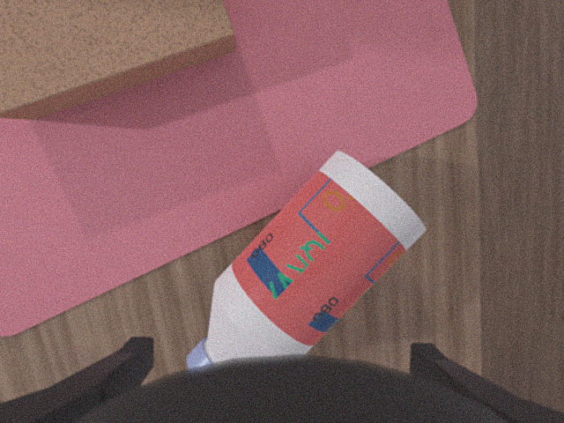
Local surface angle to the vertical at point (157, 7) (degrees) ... 90°
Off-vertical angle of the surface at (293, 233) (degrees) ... 38°
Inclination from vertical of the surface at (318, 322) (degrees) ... 63°
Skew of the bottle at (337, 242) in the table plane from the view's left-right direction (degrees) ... 47°
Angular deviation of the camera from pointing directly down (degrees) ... 13°
